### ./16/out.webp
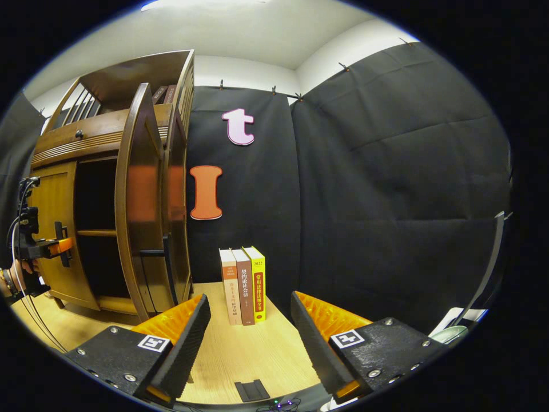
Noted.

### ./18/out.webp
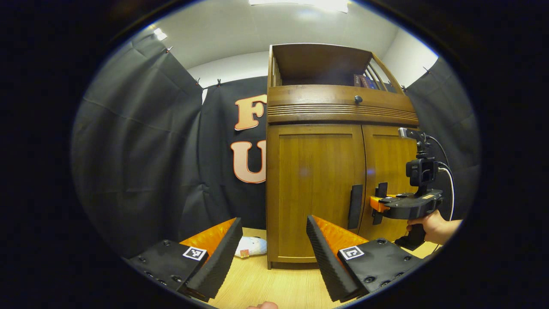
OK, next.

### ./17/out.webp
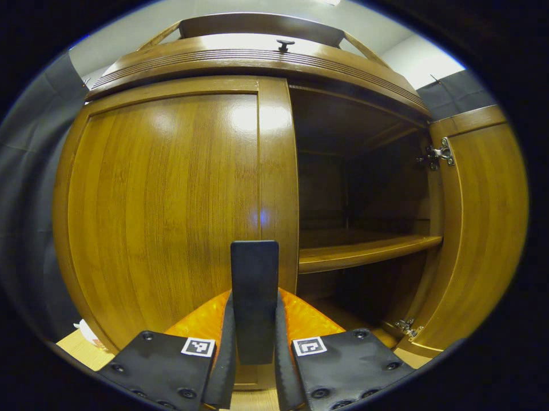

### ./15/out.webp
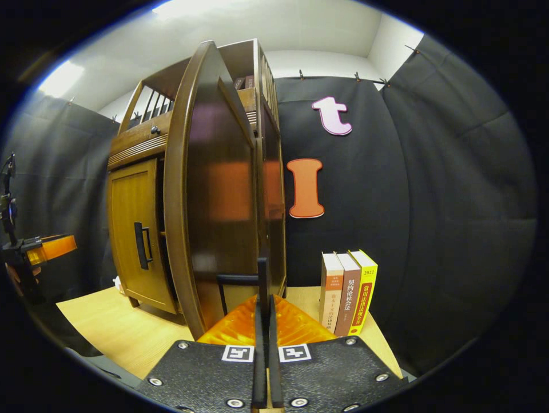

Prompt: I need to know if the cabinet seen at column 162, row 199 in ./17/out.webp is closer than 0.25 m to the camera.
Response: yes

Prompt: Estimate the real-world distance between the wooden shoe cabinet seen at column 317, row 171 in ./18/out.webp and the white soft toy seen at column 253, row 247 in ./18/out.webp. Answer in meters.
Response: 0.457

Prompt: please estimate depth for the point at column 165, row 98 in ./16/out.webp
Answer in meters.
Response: 0.558

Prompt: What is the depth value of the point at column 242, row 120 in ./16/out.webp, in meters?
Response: 1.052

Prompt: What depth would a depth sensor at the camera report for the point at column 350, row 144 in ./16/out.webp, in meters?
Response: 0.843

